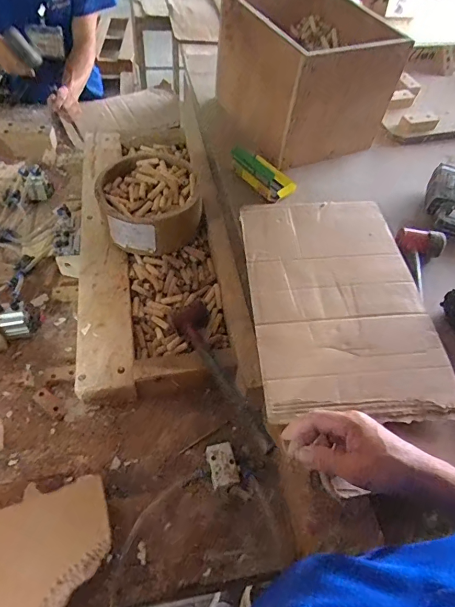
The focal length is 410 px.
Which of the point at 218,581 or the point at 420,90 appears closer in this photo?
the point at 218,581

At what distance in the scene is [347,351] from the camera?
618 mm

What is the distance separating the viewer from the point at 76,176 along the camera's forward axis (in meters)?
1.184

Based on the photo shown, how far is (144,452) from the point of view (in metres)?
0.707

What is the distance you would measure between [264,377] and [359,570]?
27.5 centimetres

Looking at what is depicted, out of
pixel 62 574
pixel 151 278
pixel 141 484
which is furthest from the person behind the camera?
pixel 151 278

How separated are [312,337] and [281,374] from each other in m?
0.084

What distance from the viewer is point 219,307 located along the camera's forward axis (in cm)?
82.7

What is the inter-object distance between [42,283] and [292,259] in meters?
0.571

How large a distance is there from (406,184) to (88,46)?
3.646 feet

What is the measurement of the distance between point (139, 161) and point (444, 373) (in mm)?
745

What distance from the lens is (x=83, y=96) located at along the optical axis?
141.3 centimetres

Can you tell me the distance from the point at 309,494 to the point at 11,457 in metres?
0.484

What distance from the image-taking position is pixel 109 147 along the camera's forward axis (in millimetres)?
1191

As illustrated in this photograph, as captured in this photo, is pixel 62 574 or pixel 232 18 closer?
pixel 62 574

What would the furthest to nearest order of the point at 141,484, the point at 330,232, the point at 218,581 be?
the point at 330,232 → the point at 141,484 → the point at 218,581

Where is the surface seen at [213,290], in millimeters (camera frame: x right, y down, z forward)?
(-29, -27, 839)

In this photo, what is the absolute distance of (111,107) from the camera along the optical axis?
142.7 centimetres

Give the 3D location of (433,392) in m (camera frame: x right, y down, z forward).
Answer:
(0.289, 0.125, 0.578)

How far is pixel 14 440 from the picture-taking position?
0.695 metres

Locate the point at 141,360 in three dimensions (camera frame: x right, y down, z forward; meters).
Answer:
(-0.156, 0.103, 0.750)

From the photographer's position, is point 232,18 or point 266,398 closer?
point 266,398

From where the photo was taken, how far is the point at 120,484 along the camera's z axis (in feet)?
2.159
